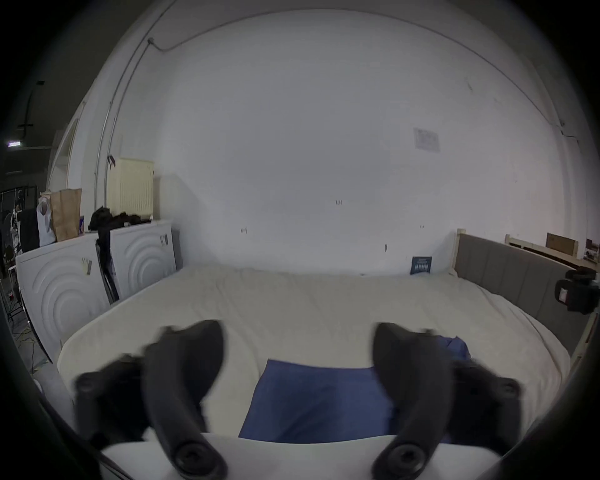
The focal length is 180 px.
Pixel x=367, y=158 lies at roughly 1.029 m from the camera.
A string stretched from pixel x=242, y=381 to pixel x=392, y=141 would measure 1.435 m.
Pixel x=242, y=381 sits 0.339 m from the camera.
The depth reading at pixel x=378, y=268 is 1.142 m.
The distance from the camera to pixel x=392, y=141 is 0.978 m.
